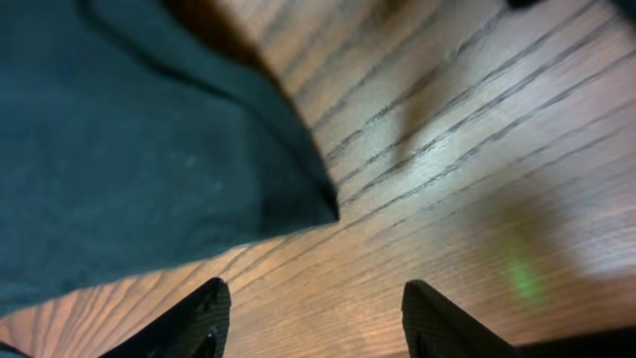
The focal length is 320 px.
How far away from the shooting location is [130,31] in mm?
91

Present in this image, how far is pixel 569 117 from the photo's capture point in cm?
8.9

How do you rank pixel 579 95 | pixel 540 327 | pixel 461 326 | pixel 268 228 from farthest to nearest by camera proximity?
1. pixel 540 327
2. pixel 268 228
3. pixel 579 95
4. pixel 461 326

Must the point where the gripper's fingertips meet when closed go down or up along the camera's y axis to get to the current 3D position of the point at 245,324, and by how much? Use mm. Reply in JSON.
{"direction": "down", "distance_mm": 58}

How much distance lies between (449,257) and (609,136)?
0.224ft

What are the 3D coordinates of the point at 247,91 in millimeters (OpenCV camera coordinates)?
(-21, -27, 100)

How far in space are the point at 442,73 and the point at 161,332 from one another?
0.09m

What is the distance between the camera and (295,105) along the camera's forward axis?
9.8 centimetres

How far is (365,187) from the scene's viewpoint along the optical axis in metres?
0.12

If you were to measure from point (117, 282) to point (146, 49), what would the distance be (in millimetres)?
157

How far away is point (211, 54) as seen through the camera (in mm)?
92

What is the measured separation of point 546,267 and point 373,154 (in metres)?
0.09

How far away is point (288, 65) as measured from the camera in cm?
9.0

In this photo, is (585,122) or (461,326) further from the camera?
(585,122)

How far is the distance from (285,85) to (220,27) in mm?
23

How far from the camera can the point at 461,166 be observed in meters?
0.10

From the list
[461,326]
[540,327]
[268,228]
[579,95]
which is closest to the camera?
[461,326]

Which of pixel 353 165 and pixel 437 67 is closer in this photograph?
pixel 437 67

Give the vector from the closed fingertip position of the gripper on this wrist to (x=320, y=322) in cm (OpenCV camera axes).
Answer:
(0.3, 5.0, 9.4)

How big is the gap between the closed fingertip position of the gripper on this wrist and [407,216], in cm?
4.9

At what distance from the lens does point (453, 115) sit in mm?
93

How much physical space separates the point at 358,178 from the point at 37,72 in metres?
0.11

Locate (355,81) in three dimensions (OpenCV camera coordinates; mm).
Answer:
(11, -27, 91)

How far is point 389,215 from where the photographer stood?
0.12 meters

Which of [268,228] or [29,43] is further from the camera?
[268,228]

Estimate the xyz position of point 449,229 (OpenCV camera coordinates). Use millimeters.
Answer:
(52, 20, 124)

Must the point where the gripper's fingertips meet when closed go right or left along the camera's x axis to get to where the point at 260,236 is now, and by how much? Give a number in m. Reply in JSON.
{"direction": "left", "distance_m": 0.024}
